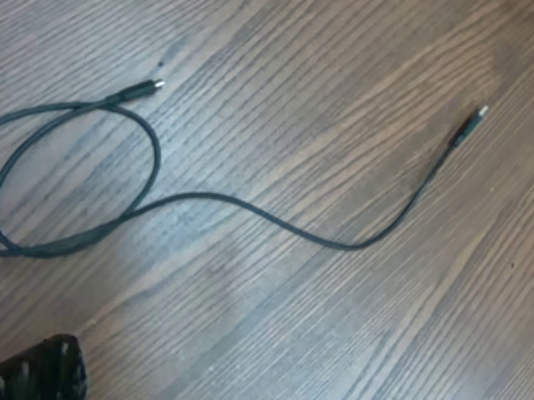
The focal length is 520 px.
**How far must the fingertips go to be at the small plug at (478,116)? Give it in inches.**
Approximately 16.3 inches.

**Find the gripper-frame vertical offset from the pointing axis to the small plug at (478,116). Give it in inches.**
Down: 3.3 inches.

